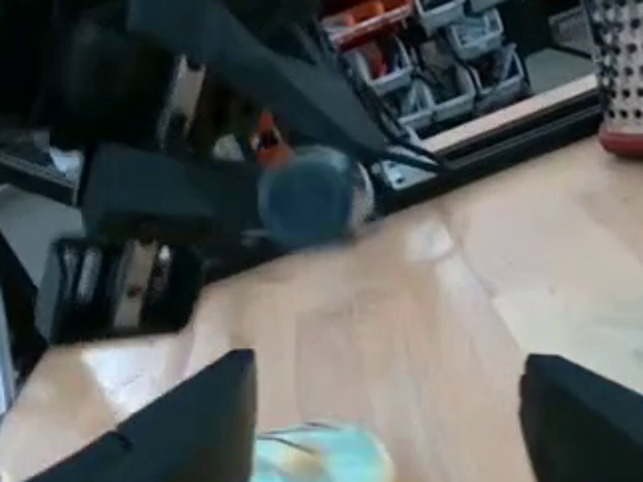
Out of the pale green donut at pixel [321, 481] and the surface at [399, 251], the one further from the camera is the surface at [399, 251].
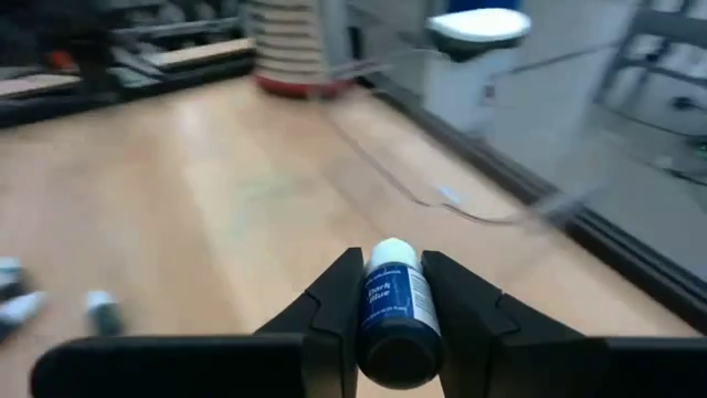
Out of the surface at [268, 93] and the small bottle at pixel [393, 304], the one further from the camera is the surface at [268, 93].
